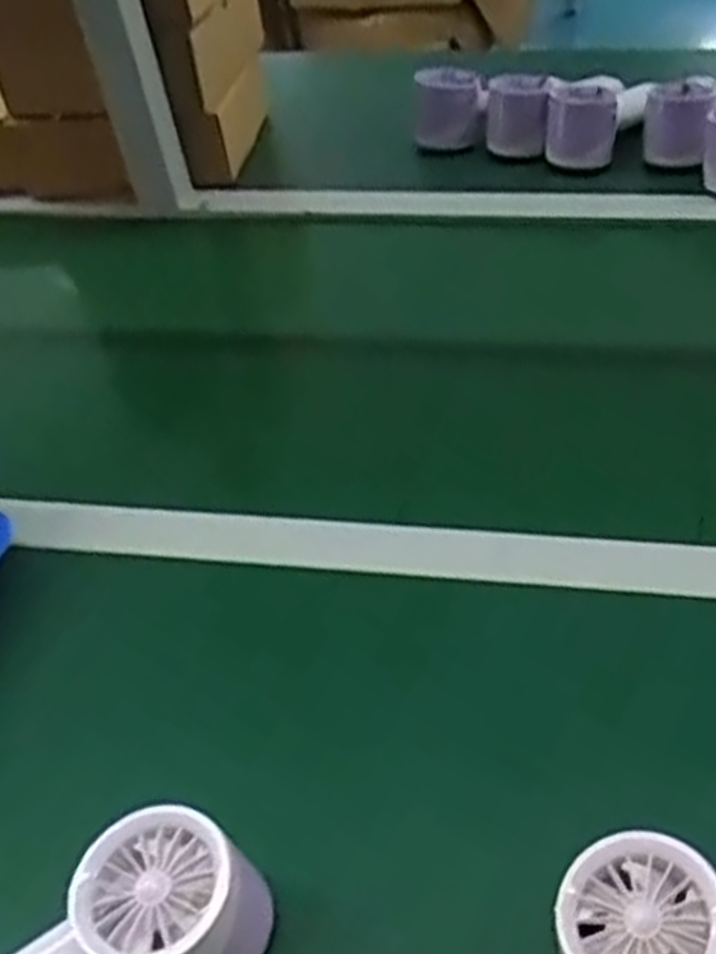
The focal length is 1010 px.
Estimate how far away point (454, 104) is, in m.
0.966
